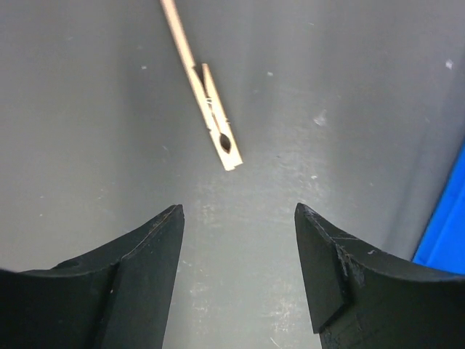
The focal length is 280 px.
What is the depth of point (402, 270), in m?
0.065
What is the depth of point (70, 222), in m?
0.264
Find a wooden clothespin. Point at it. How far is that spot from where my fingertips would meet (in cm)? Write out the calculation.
Where the fingertips would meet: pixel (238, 211), depth ≈ 14.9 cm
Wooden clothespin: pixel (204, 90), depth ≈ 23.6 cm
Forward = object depth - fingertip depth = 23.6 - 14.9 = 8.7 cm
Right of the fingertips ≈ -2.7 cm
Down from the fingertips ≈ -8.9 cm
Straight-line distance = sqrt(forward^2 + right^2 + down^2) = sqrt(8.7^2 + (-2.7)^2 + (-8.9)^2) = 12.7 cm
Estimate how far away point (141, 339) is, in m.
0.088
